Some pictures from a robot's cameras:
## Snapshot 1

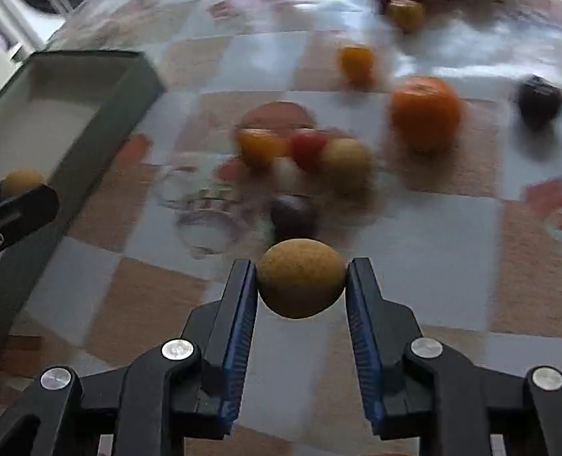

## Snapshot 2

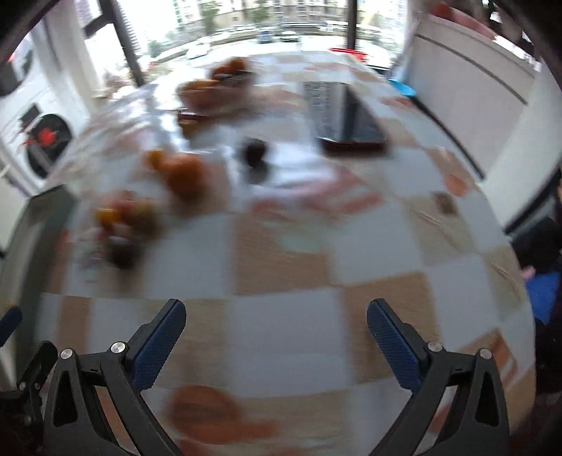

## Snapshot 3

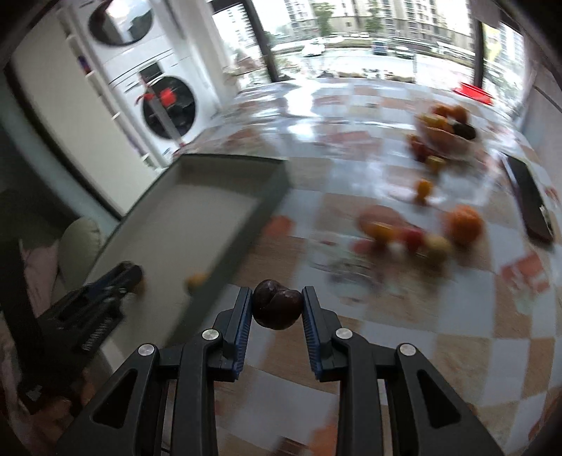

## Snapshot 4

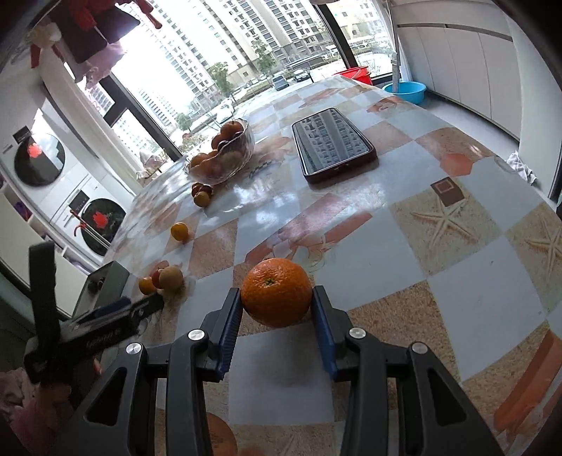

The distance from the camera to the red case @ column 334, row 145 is twenty-one centimetres.
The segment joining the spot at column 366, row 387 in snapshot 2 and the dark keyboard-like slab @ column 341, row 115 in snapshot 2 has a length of twenty-five centimetres.
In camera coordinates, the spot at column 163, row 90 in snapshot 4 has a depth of two hundred eight centimetres.
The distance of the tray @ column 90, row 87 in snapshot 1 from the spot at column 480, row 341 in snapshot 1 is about thirty-six centimetres.
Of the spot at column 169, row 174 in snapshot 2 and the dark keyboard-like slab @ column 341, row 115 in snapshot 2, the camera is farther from the dark keyboard-like slab @ column 341, row 115 in snapshot 2.
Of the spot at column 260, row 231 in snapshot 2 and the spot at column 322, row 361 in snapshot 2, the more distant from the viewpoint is the spot at column 260, row 231 in snapshot 2.
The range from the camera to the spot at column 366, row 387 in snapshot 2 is ten centimetres.
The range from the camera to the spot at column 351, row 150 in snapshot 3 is twenty-six centimetres.
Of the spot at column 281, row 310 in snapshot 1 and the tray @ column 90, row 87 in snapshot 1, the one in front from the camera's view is the spot at column 281, row 310 in snapshot 1.
